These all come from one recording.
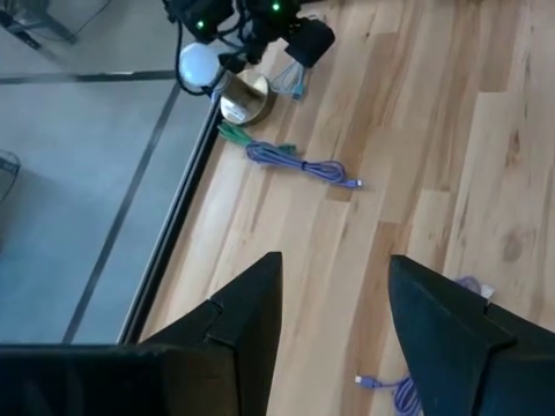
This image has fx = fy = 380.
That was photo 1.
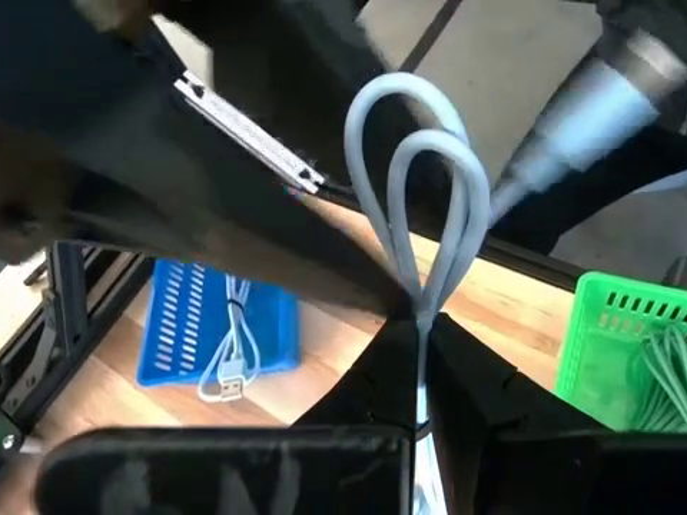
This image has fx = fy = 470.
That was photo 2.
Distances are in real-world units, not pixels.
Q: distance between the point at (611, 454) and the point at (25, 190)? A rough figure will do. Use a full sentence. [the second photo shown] The vector from the point at (611, 454) to the point at (25, 190) has a length of 4in.
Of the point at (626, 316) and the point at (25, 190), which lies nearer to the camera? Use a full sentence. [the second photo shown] Out of the point at (626, 316) and the point at (25, 190), closest to the camera is the point at (25, 190).
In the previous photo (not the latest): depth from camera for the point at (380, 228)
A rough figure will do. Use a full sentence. Seen from the camera, the point at (380, 228) lies at a depth of 18in.
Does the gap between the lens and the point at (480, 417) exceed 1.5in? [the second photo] Yes
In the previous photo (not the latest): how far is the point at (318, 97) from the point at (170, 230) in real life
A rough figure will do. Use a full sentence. The distance from the point at (170, 230) to the point at (318, 97) is 13in.
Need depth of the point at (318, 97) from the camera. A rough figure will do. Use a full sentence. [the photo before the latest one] The point at (318, 97) has a depth from the camera of 23in.
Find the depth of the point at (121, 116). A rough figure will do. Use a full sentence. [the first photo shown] By my estimate, the point at (121, 116) is 97in from the camera.
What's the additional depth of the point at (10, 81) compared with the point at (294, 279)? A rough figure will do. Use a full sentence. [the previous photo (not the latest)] Relative to the point at (294, 279), the point at (10, 81) is further back by 115in.
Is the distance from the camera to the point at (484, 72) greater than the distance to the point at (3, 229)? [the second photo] Yes
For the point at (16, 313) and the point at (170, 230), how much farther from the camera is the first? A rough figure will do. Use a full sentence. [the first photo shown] Subtracting the depth of the point at (170, 230) from that of the point at (16, 313) gives 63in.
